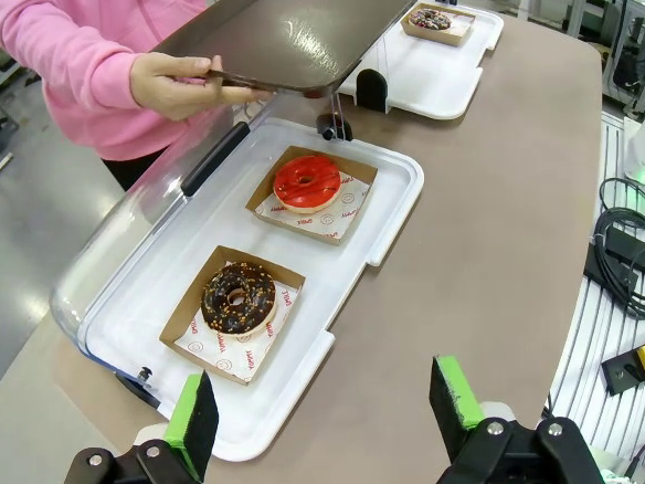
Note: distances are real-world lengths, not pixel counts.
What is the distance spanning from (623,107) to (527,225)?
216.2 centimetres

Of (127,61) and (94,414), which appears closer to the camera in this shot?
(127,61)

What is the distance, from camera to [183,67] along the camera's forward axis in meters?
0.376

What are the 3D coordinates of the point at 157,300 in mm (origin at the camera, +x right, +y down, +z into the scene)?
(-221, 77, 500)

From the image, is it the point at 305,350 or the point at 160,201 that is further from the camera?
the point at 305,350

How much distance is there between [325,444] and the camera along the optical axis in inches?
15.22

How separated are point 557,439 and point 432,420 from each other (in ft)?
1.127

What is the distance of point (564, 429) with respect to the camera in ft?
0.274

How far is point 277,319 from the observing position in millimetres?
455

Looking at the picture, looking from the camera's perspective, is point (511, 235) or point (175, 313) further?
point (511, 235)

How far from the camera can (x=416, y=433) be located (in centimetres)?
38.3

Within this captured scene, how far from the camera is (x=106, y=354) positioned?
17.55 inches

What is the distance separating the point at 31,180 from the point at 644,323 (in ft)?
9.885

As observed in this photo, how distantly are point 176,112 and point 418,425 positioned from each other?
0.426 m

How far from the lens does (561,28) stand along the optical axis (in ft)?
7.349

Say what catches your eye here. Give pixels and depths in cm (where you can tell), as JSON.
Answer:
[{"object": "chocolate donut", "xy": [238, 298], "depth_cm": 45.5}, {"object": "dark serving tray", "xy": [288, 30]}, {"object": "red-iced donut", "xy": [306, 180], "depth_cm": 54.4}]

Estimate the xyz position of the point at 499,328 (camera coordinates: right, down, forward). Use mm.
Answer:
(211, 102, 436)

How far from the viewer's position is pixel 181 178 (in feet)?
1.163
